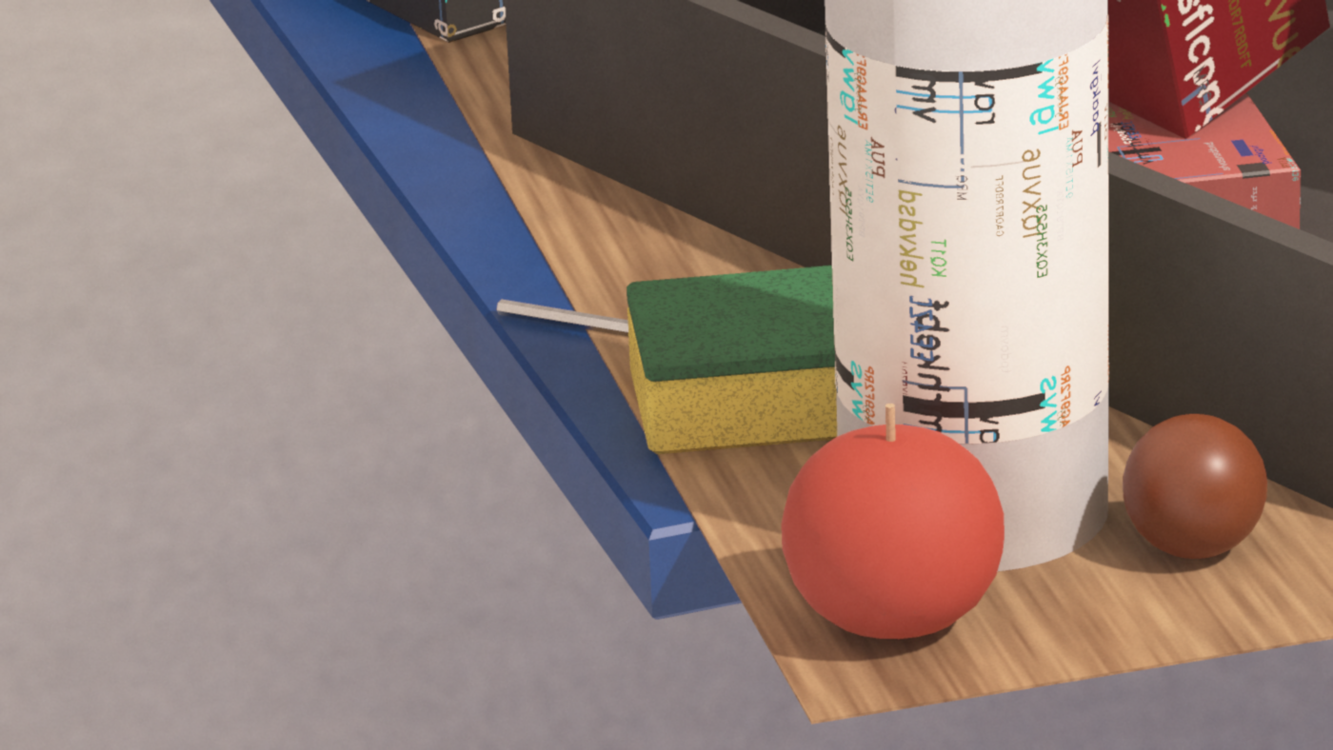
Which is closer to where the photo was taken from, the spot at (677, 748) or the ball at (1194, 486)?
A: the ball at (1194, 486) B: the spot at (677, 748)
A
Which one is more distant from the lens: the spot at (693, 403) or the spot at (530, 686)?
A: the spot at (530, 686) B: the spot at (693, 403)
A
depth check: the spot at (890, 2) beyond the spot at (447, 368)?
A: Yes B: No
B
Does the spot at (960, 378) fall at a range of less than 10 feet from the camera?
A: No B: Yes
B
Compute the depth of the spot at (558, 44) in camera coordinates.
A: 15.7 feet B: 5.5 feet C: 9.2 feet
B
